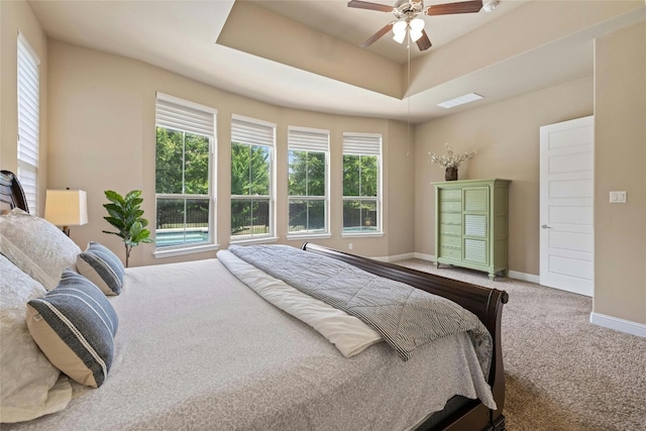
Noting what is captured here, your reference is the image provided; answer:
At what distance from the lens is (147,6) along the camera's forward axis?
2.43 meters

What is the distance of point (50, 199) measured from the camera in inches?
92.0

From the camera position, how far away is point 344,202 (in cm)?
541

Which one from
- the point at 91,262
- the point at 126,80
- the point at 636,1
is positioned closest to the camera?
the point at 91,262

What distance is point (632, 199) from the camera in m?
2.57

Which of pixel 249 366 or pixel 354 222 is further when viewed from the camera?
pixel 354 222

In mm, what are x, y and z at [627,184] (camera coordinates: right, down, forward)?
(2727, -280, 2592)

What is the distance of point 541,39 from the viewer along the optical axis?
9.73ft

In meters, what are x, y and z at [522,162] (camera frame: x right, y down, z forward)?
(2.98, -0.80, 4.32)

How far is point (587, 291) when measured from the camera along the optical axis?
350 cm

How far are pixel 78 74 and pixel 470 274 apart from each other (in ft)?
18.6

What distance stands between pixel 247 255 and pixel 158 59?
2593 mm

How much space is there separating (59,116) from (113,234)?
1264 mm

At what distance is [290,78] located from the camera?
3.68 meters

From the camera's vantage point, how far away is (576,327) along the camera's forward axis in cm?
266

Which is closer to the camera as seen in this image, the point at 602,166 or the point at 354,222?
the point at 602,166

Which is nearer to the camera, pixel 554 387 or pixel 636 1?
pixel 554 387

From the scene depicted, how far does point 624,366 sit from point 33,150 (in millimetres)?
4983

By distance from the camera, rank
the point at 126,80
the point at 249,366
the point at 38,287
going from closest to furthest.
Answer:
the point at 249,366 < the point at 38,287 < the point at 126,80

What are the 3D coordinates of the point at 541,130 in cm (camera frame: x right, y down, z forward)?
(300, -116, 397)

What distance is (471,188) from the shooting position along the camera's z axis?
14.8 feet

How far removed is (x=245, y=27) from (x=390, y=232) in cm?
405

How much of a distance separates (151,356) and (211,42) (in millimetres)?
3011
